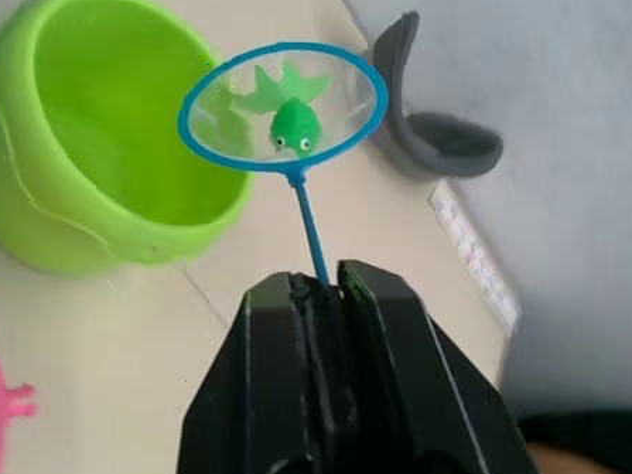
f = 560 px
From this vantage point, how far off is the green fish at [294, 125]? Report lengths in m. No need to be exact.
0.19
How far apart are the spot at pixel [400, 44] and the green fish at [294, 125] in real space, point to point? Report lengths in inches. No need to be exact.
15
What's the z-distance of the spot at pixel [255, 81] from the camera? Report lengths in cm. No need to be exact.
21
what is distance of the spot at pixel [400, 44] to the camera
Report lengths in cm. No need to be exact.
53
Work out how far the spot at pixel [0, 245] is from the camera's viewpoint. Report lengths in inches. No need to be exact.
10
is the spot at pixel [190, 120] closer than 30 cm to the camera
yes
